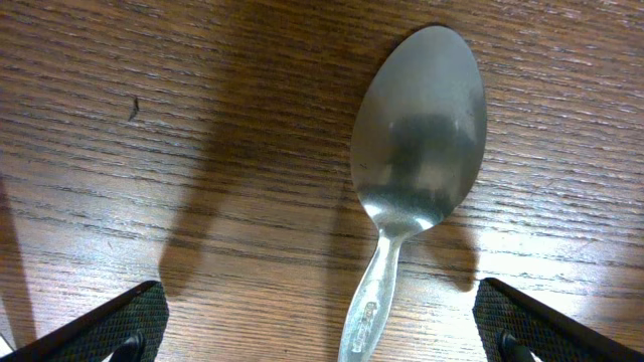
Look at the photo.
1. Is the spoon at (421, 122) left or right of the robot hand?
Right
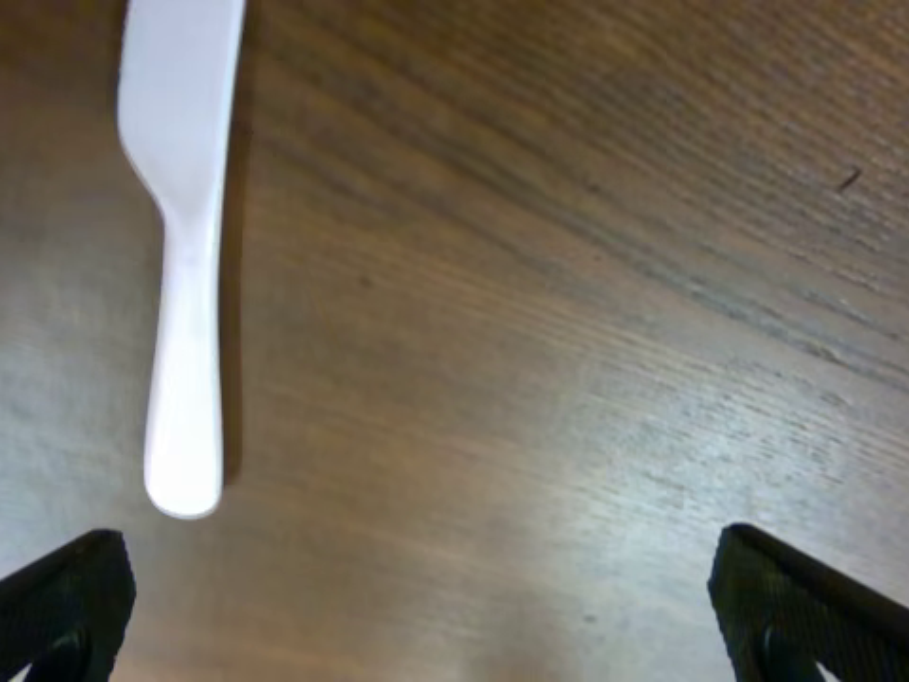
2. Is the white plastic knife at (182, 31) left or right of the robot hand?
Left
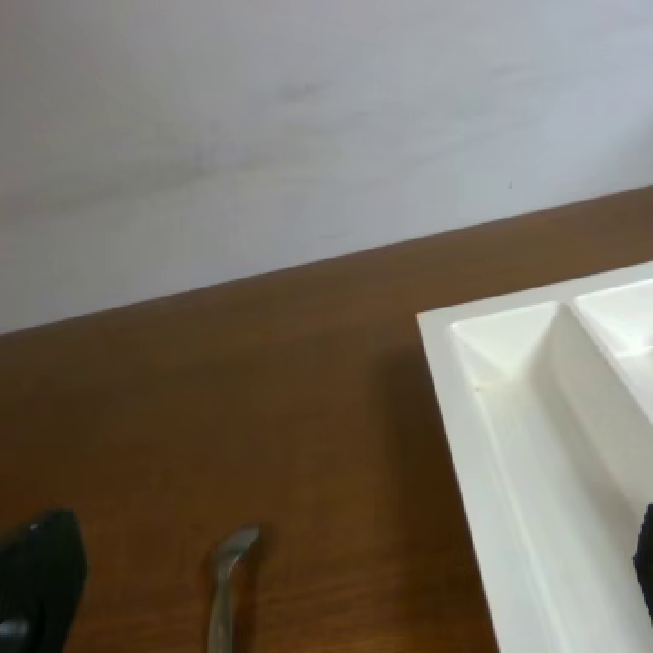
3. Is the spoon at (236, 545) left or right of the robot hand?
Left
